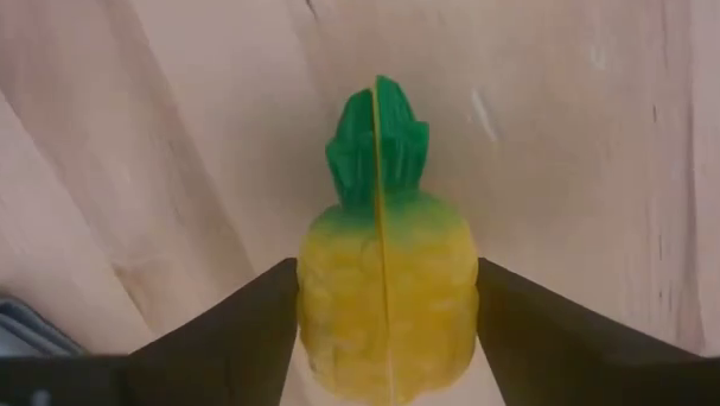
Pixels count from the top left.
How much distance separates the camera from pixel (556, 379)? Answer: 6.8 cm
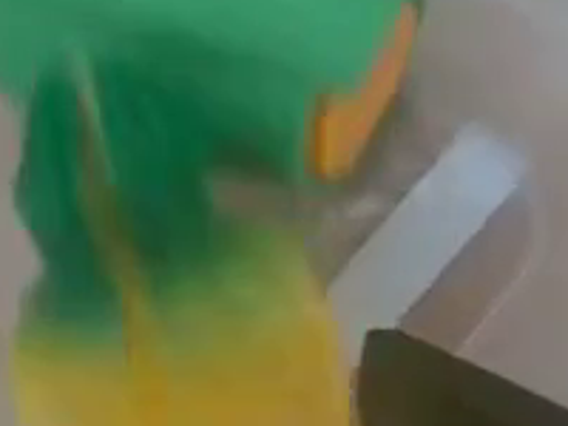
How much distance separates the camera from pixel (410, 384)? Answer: 9.9 cm
